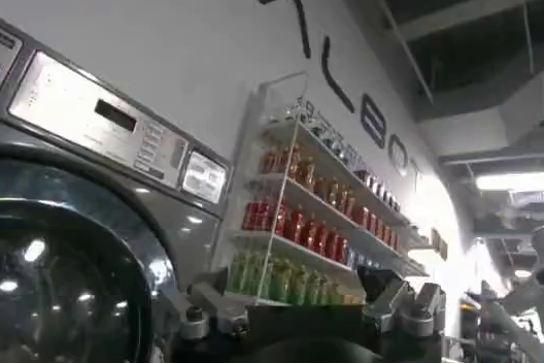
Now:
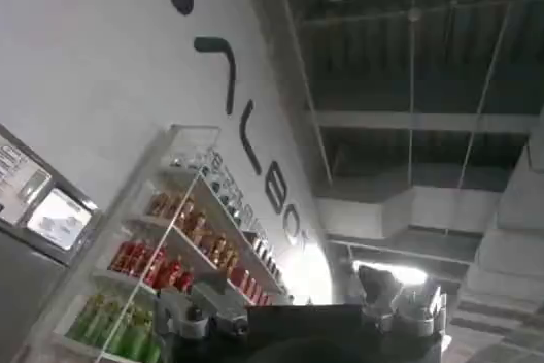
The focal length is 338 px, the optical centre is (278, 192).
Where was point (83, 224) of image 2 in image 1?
[222, 179]
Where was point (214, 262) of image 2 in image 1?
[333, 205]
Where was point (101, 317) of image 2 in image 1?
[248, 270]
